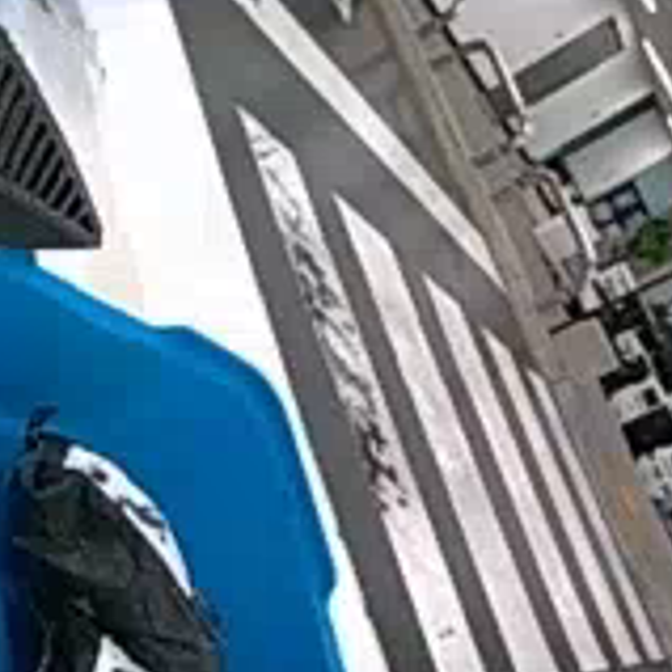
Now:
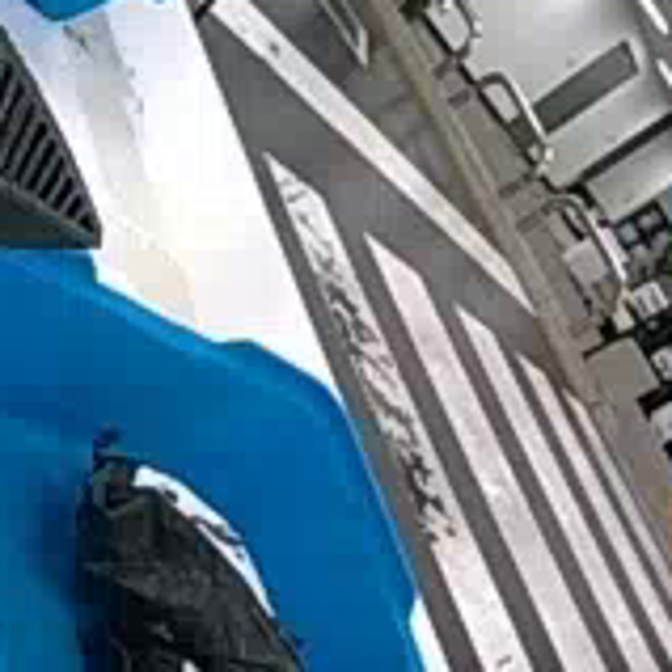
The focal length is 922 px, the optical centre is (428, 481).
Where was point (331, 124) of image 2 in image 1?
[309, 81]
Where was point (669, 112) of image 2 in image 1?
[652, 92]
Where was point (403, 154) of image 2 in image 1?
[380, 116]
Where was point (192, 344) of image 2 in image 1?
[126, 328]
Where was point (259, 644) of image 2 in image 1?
[177, 622]
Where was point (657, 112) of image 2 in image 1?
[639, 91]
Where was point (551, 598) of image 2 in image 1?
[497, 572]
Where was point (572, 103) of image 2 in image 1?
[556, 75]
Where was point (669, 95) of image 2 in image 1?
[653, 75]
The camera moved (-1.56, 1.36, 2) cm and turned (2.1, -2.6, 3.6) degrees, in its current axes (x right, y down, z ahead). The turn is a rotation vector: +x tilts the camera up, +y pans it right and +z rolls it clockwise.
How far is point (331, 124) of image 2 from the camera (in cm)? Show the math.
In image 1: (309, 81)
Lens distortion: small
Corrected for the turn = (309, 81) rotated by (-2.1, 2.6, -3.6) degrees = (329, 129)
Disparity in y = 129 − 124 = 5 px, too small to triangulate
Depth ≈ 464.6 cm
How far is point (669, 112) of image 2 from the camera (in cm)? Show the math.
In image 1: (652, 92)
Lens distortion: small
Corrected for the turn = (652, 92) rotated by (-2.1, 2.6, -3.6) degrees = (669, 113)
Disparity in y = 113 − 112 = 1 px, too small to triangulate
Depth ≈ 874.4 cm
